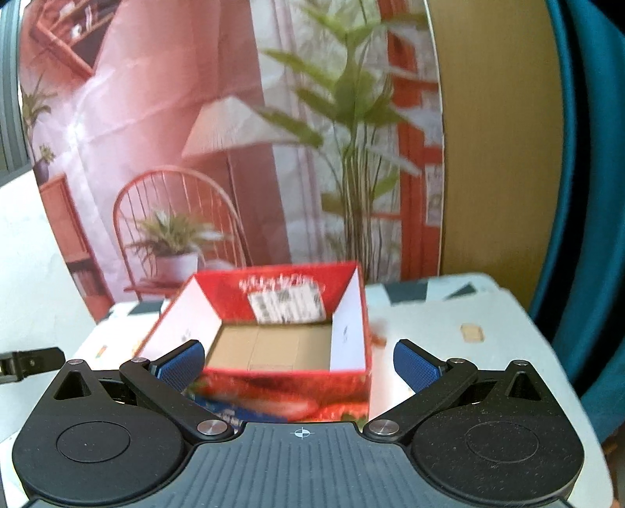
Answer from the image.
Prompt: whats closer to the camera the point at (127,466) or the point at (422,330)
Response: the point at (127,466)

Prompt: Between the point at (230,201) and the point at (422,330), how far is it?
Response: ~52.1 centimetres

Prompt: Say the depth of the point at (230,201).
Response: ~69.0 centimetres

Prompt: The point at (126,127) from the point at (127,466), distance?
Response: ~80.8 centimetres

Prompt: Depth to the point at (139,316), please.
Response: ~66.3 centimetres

Prompt: Estimate depth: the point at (108,324).
Response: ~64.4 centimetres

